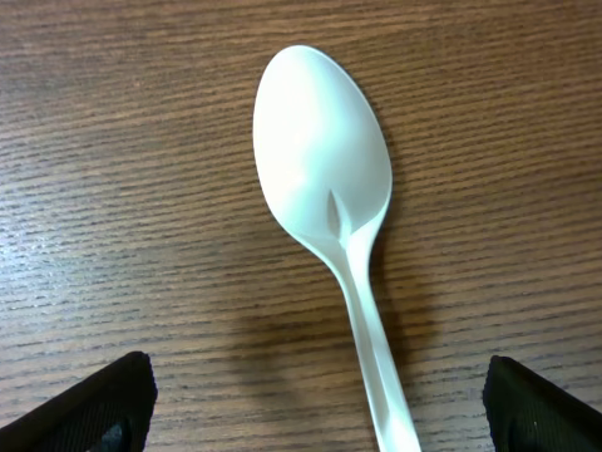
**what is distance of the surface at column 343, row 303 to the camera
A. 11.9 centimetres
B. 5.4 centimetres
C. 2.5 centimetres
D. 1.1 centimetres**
A. 11.9 centimetres

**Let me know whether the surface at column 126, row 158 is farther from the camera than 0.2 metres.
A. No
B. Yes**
A. No

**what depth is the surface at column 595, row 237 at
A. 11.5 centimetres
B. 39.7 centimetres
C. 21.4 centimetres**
A. 11.5 centimetres

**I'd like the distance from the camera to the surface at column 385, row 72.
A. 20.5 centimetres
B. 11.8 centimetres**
B. 11.8 centimetres

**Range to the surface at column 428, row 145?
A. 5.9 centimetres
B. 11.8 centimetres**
B. 11.8 centimetres

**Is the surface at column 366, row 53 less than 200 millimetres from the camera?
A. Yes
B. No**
A. Yes

